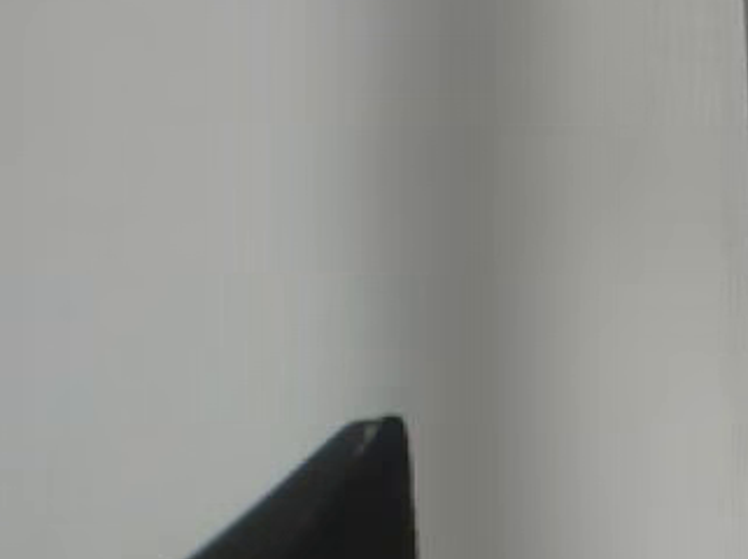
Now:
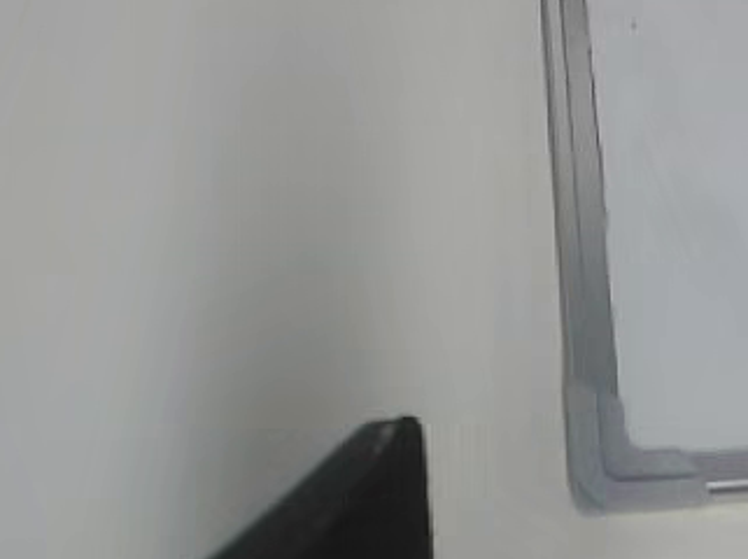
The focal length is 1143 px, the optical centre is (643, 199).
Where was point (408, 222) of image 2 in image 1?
[595, 409]
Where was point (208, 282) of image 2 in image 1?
hidden
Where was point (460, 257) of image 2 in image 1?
[652, 454]
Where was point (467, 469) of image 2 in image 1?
out of view
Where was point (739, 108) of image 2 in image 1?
out of view
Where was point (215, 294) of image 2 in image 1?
hidden
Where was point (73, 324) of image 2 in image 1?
hidden
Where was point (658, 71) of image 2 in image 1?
out of view
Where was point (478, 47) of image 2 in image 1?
[674, 184]
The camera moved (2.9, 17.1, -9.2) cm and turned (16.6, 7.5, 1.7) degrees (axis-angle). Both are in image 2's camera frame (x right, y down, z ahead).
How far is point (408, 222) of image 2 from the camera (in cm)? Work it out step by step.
In image 1: (595, 409)
Lens distortion: small
Corrected for the turn = (595, 409) rotated by (-16.6, -7.5, -1.7) degrees = (442, 792)
Disparity in y = 792 − 222 = 570 px
Pixels from centre = 792 − 199 = 593 px
Depth = (focal length × move down − pixels from centre × move ahead) / disparity = (1143 × 17.1 − 593 × (-9.2)) / 570 = (19545.3 − (-5455.6)) / 570 = 25000.9 / 570 = 43.9 cm
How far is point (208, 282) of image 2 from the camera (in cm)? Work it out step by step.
In image 1: hidden, so can't triangulate
Depth by eye ≈ 42.1 cm
